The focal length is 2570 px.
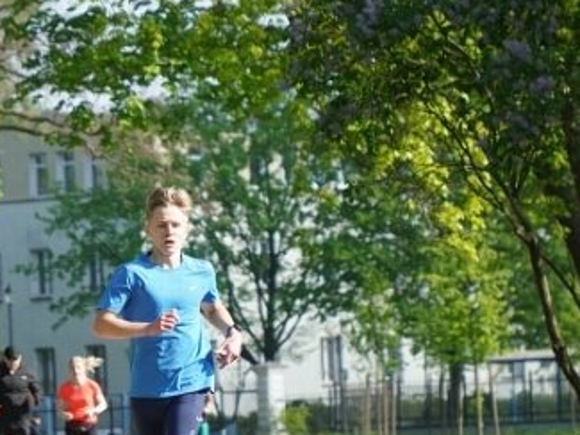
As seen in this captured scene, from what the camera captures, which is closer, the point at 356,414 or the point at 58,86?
the point at 58,86

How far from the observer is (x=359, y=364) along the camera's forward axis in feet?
224

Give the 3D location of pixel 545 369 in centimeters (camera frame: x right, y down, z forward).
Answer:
(692, 414, 6987)

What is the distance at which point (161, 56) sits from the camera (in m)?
29.4

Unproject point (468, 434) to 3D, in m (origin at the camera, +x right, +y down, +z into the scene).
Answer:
(4.48, 5.45, 64.75)

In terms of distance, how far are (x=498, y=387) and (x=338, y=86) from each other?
5076 centimetres

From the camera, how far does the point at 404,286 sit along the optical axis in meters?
75.9

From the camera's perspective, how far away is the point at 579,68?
2063cm

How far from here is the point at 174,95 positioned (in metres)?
33.3

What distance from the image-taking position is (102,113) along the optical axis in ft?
111

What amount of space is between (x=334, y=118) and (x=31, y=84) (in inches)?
415

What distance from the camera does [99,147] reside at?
34625mm

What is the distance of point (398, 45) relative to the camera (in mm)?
21143

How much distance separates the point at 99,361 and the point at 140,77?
17.3ft

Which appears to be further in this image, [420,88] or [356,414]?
[356,414]

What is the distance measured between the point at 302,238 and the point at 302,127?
2397 centimetres

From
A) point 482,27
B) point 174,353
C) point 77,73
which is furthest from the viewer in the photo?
point 77,73

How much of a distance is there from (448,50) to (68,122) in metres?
12.7

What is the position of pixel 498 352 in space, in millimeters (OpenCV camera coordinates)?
(3708, 2393, 45760)

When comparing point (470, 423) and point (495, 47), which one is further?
point (470, 423)

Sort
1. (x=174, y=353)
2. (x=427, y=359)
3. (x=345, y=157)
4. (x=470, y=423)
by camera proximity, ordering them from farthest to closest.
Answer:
(x=470, y=423) → (x=427, y=359) → (x=345, y=157) → (x=174, y=353)

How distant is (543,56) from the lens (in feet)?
66.6

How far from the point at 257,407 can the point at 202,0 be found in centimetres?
4613
